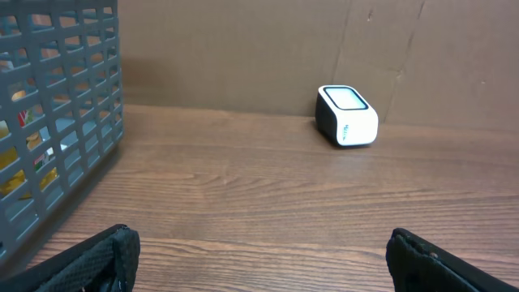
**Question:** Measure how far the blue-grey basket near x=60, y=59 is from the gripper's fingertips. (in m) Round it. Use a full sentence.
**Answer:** The gap from the gripper tips to the blue-grey basket near x=60, y=59 is around 0.26 meters.

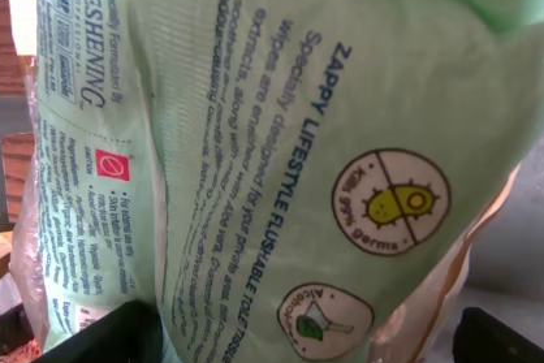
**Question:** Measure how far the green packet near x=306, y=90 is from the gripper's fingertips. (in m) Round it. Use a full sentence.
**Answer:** The gap from the gripper tips to the green packet near x=306, y=90 is around 0.06 meters.

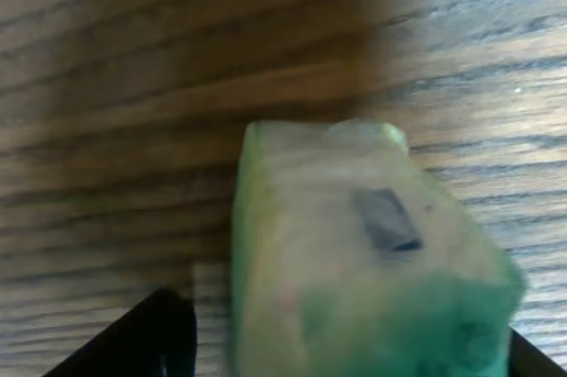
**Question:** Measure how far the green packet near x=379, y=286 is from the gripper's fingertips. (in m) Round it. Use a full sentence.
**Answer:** The gap from the gripper tips to the green packet near x=379, y=286 is around 0.04 meters.

